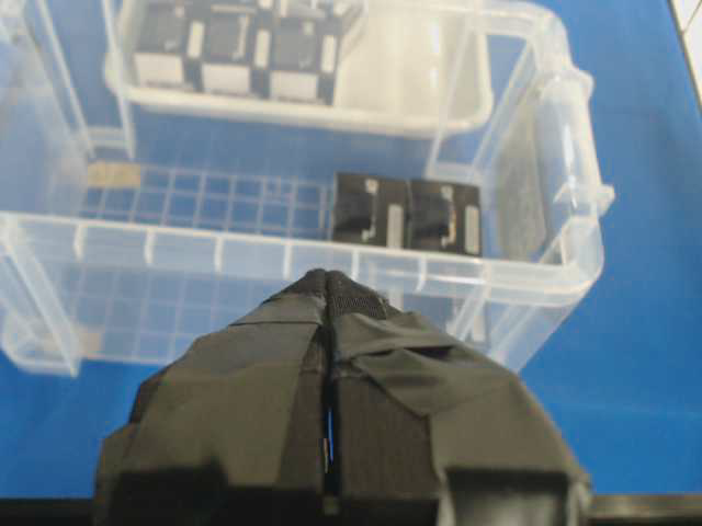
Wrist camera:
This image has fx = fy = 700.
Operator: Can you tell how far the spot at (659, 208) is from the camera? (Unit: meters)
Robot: ~0.556 m.
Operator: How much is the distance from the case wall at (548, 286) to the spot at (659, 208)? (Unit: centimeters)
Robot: ~28.9 cm.
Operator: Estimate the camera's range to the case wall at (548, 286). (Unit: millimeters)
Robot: ~322 mm.
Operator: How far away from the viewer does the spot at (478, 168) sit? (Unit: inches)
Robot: ~20.1 in.
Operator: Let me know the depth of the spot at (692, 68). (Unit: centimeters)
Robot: ~66.0 cm.
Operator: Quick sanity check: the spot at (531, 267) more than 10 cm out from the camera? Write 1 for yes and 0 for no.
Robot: 1
